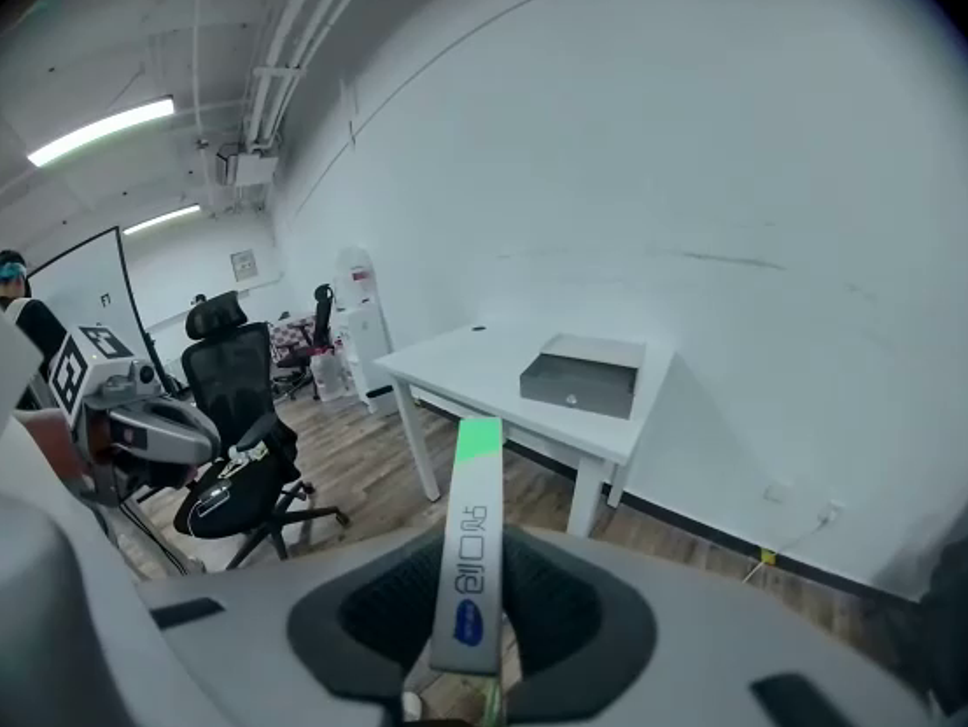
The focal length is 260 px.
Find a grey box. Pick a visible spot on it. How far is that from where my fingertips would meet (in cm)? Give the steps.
Where the fingertips would meet: pixel (459, 521), depth: about 10.7 cm
Grey box: pixel (585, 374), depth: about 60.5 cm
Ahead = object depth - fingertip depth = 60.5 - 10.7 = 49.8 cm
Right of the fingertips: about 26.9 cm
Down from the fingertips: about -10.8 cm
Straight-line distance = sqrt(ahead^2 + right^2 + down^2) = sqrt(49.8^2 + 26.9^2 + (-10.8)^2) = 57.6 cm
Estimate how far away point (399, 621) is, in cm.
7.2
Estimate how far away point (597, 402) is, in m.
0.478
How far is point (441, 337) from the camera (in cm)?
110.9
